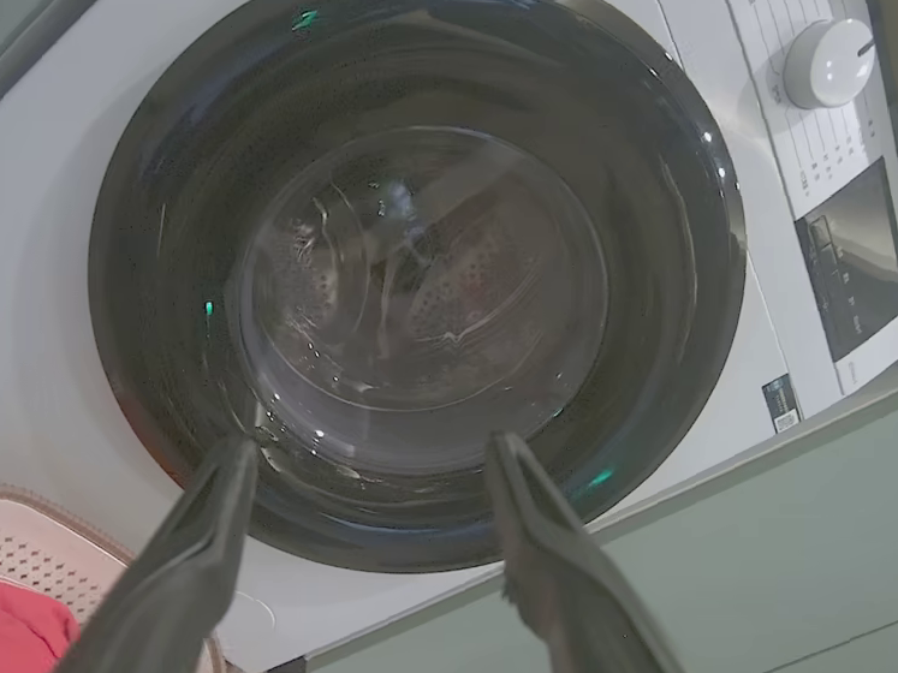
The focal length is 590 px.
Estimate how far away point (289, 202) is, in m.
0.444
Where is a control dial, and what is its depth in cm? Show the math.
Pixel: (825, 61)
Edge pixels: (780, 68), (874, 60)
Apparent span = √((874 − 780)² + (68 − 60)²) = 94 px
True span ≈ 6.6 cm
Distance = focal length × true span / apparent span = 590 × 6.6 / 94 = 41.4 cm
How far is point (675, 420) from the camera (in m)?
0.501
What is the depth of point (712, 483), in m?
0.604
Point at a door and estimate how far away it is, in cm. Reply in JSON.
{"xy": [412, 267], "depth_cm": 48.4}
